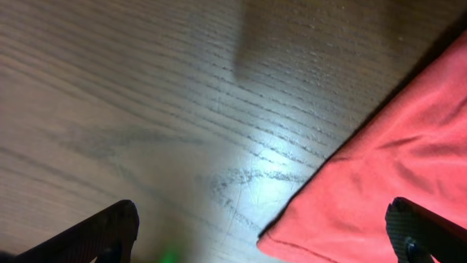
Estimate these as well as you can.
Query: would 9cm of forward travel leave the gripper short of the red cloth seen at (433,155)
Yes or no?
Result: No.
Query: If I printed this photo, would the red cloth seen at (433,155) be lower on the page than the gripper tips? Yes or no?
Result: No.
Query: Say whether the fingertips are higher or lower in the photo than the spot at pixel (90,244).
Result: The fingertips are higher in the photo.
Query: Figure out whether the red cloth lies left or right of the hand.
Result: Pretty sure it's right.
